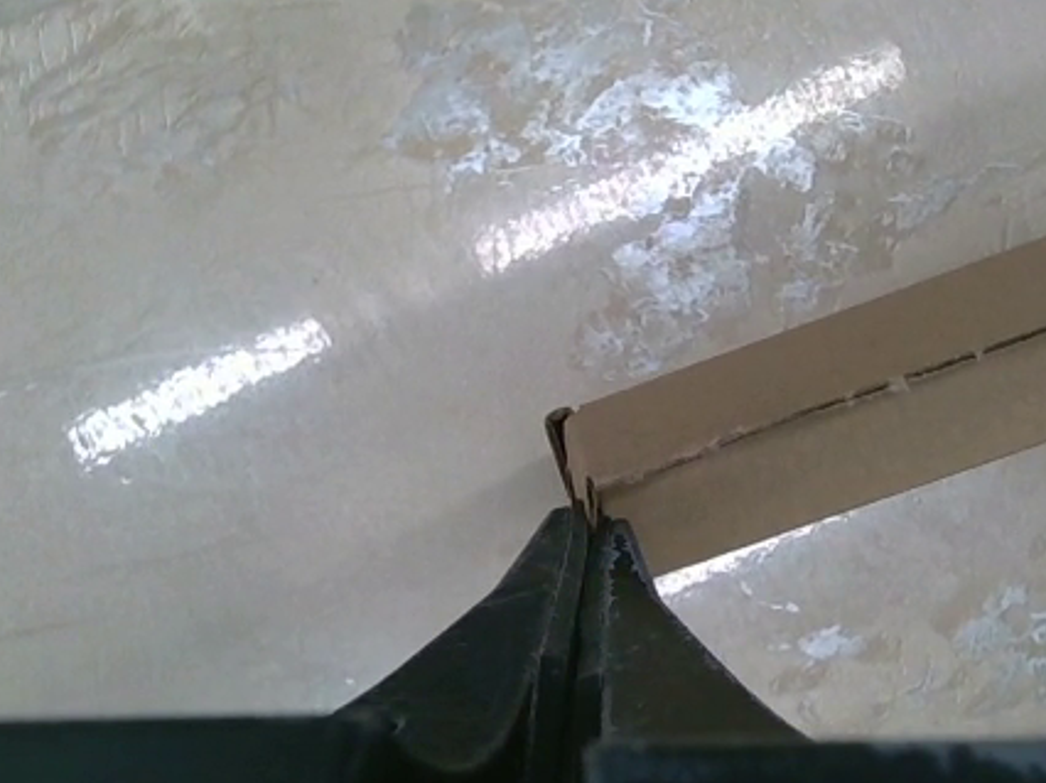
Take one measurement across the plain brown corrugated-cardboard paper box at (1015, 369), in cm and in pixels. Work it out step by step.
Actual size ≈ 3.4 cm
Edge pixels: (977, 263), (1040, 439)
Apparent size = √((1040 - 977)² + (439 - 263)²) = 187 px
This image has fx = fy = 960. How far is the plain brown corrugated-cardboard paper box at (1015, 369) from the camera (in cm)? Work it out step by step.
Depth = focal length · actual size / apparent size = 960 · 3.4 / 187 = 17.5 cm
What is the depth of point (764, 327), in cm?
29.3
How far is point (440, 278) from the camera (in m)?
0.283
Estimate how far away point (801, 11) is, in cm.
29.2
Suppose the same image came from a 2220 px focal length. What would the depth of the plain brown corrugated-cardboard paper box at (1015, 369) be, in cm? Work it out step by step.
Depth = focal length · actual size / apparent size = 2220 · 3.4 / 187 = 40.4 cm
